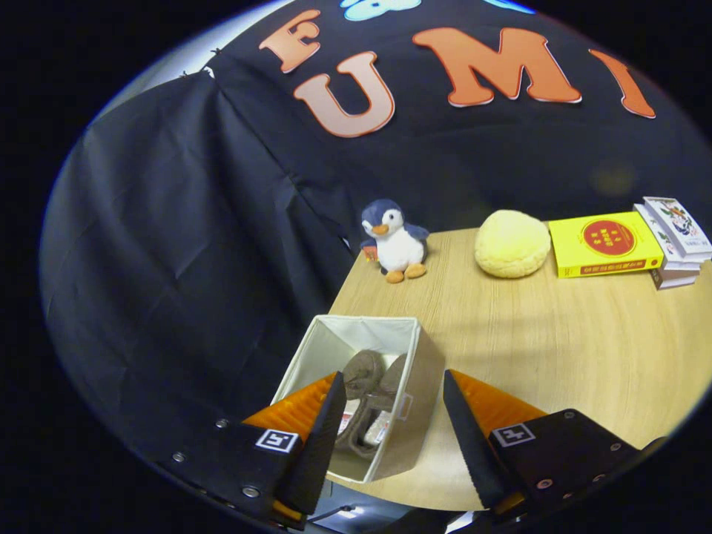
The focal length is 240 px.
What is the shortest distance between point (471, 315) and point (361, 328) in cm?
23.2

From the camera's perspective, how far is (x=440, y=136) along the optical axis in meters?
0.553

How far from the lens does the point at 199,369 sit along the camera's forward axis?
617mm

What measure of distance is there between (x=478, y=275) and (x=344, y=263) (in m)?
0.720

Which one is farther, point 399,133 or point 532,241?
point 399,133

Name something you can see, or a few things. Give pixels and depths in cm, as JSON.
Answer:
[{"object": "storage box", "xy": [416, 415], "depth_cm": 25.9}, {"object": "table", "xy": [577, 348], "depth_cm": 25.7}]

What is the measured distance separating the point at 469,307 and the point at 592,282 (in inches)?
11.34

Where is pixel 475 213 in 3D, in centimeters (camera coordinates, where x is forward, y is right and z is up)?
(69.0, 37.4, 20.2)

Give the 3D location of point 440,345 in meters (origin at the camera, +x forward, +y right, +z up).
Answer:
(0.425, 0.160, -0.175)

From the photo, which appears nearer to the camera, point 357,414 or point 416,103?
point 357,414

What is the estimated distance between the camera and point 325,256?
3.572 feet

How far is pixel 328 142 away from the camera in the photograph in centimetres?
76.2

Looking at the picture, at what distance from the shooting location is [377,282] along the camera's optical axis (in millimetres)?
674

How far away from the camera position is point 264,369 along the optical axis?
79.2cm

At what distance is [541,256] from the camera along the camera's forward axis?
38.3cm

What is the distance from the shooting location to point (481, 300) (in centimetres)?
45.3

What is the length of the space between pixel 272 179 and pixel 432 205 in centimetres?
64.0

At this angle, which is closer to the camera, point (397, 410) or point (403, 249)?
point (397, 410)
